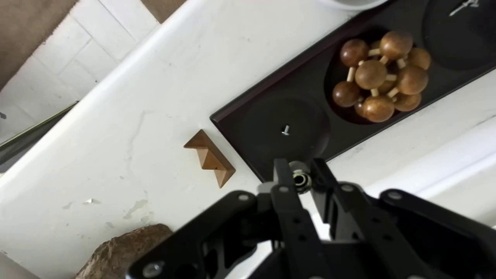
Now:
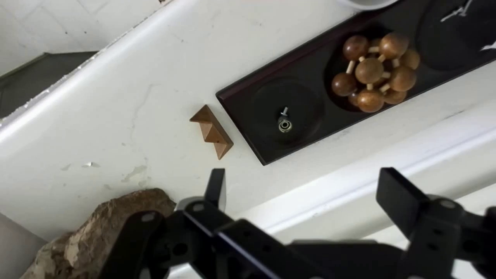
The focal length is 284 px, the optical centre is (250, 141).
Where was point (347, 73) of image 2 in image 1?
[348, 81]
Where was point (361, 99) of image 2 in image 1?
[367, 108]
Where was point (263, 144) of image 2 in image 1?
[264, 167]
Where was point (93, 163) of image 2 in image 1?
[94, 200]
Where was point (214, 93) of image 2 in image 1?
[208, 116]
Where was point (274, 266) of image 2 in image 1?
on the gripper
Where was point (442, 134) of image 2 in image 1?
[475, 143]
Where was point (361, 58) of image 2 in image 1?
[360, 62]
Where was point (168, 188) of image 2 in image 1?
[172, 222]
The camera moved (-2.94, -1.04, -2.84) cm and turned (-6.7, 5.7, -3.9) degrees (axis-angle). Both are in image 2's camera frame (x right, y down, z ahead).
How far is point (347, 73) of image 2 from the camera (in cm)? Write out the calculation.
Same point in image 1: (348, 81)
Lens distortion: small
With the camera's turn undone = (348, 81) rotated by (6.7, -5.7, 3.9) degrees = (325, 54)
Disparity in x = 325 − 347 = -22 px
Pixels from centre = 325 − 250 = 75 px
Depth = (focal length × move right − pixels from centre × move ahead) ÷ disparity = (284 × (-2.94) − 75 × (-2.84)) ÷ (-22) = (-834.96 − (-213)) ÷ (-22) = -621.96 ÷ (-22) = 28.3 cm
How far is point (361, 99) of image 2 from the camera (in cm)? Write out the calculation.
Same point in image 1: (367, 108)
Lens distortion: small
With the camera's turn undone = (367, 108) rotated by (6.7, -5.7, 3.9) degrees = (340, 83)
Disparity in x = 340 − 361 = -21 px
Pixels from centre = 340 − 250 = 90 px
Depth = (focal length × move right − pixels from centre × move ahead) ÷ disparity = (284 × (-2.94) − 90 × (-2.84)) ÷ (-21) = (-834.96 − (-255.6)) ÷ (-21) = -579.36 ÷ (-21) = 27.6 cm
